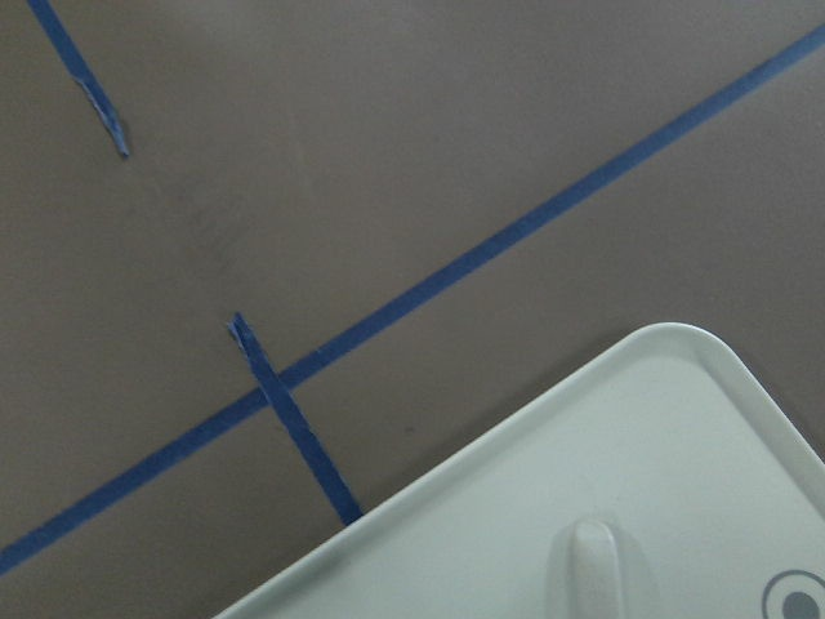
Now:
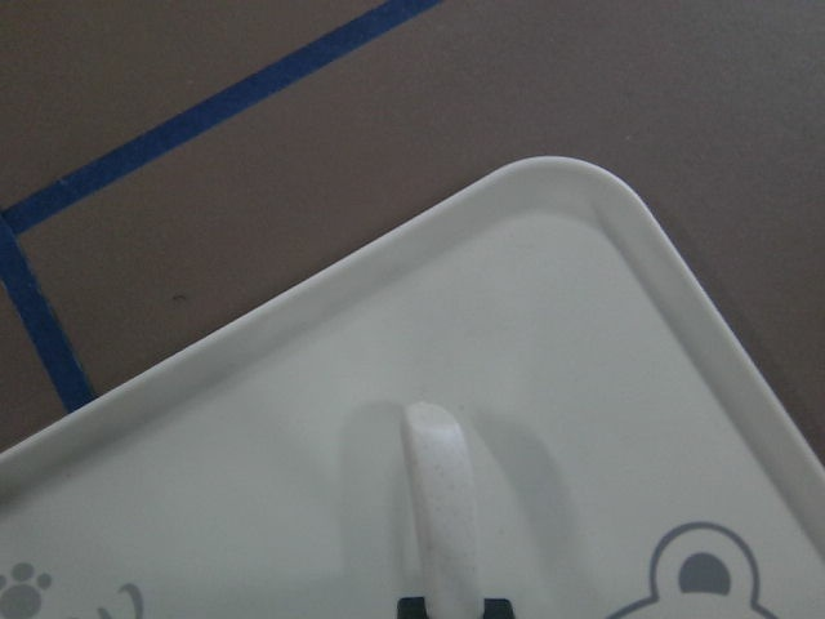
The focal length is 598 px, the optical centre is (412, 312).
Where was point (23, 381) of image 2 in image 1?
[306, 496]
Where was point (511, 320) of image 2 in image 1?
[644, 437]
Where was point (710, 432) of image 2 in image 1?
[792, 512]
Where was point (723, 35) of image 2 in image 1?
[771, 221]
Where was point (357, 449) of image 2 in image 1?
[546, 536]
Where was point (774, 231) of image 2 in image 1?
[821, 363]
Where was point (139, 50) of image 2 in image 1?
[362, 252]
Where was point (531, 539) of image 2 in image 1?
[675, 596]
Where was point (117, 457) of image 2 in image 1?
[381, 548]
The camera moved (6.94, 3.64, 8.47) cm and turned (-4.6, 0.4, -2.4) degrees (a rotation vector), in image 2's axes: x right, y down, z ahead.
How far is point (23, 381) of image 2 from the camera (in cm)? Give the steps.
In image 1: (306, 496)
Lens distortion: small
With the camera's turn undone = (306, 496) rotated by (4.6, -0.4, 2.4) degrees = (297, 440)
Parallax in x = 297 − 23 = 274 px
Pixels from centre = 297 − 412 = -115 px
Depth = (focal length × move right − pixels from centre × move ahead) / parallax = (598 × 6.94 − (-115) × 8.47) / 274 = (4150.12 − (-974.05)) / 274 = 5124.17 / 274 = 18.7 cm
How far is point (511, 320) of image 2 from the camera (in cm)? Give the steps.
In image 1: (644, 437)
Lens distortion: small
With the camera's turn undone = (644, 437) rotated by (4.6, -0.4, 2.4) degrees = (632, 397)
Parallax in x = 632 − 511 = 121 px
Pixels from centre = 632 − 412 = 220 px
Depth = (focal length × move right − pixels from centre × move ahead) / parallax = (598 × 6.94 − 220 × 8.47) / 121 = (4150.12 − 1863.4) / 121 = 2286.72 / 121 = 18.9 cm
